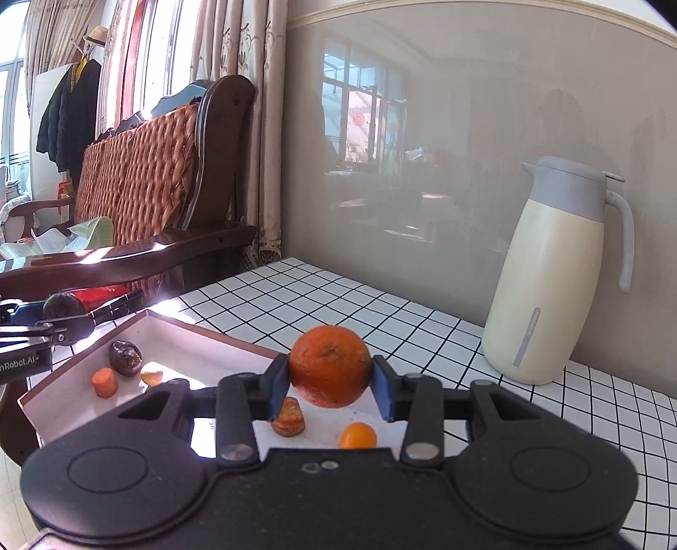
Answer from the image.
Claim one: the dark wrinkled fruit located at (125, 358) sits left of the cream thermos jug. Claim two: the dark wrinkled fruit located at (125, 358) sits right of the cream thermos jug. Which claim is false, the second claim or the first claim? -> the second claim
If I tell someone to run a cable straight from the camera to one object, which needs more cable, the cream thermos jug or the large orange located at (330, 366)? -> the cream thermos jug
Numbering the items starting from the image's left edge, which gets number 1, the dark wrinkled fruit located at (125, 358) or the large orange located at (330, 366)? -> the dark wrinkled fruit
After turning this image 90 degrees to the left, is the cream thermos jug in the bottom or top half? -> top
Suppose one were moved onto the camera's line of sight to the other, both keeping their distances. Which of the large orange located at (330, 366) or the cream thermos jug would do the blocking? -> the large orange
